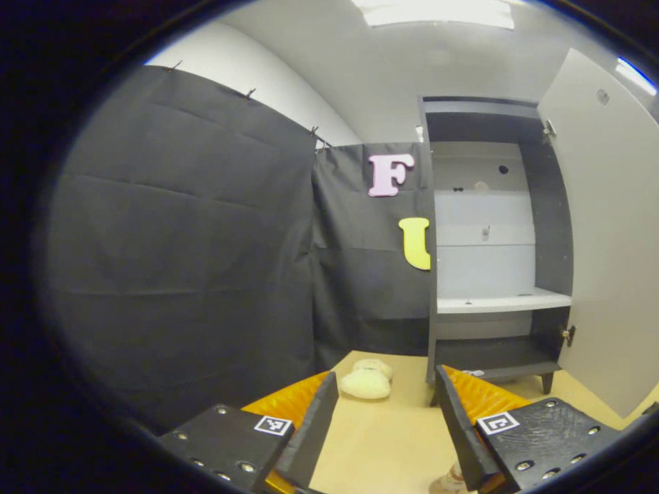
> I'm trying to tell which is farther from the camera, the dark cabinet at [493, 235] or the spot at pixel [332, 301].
spot at pixel [332, 301]
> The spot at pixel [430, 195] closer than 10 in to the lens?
no
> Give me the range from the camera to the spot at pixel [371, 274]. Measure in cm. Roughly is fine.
126
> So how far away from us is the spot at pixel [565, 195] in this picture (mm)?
331
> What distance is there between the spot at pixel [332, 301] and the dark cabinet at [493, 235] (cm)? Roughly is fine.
98
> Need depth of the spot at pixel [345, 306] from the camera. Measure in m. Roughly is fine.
1.30
